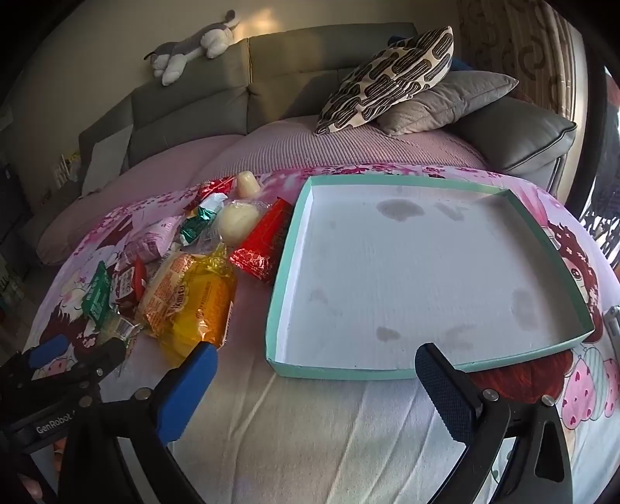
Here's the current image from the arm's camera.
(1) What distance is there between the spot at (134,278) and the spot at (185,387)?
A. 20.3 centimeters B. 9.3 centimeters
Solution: A. 20.3 centimeters
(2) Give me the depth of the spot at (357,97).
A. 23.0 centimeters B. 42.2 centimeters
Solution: B. 42.2 centimeters
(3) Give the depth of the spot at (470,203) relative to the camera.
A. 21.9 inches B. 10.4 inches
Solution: B. 10.4 inches
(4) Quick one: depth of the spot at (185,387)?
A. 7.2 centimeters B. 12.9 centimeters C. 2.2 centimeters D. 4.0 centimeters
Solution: A. 7.2 centimeters
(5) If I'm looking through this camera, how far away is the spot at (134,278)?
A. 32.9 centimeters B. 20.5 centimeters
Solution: B. 20.5 centimeters
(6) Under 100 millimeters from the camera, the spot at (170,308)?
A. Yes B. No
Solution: B. No
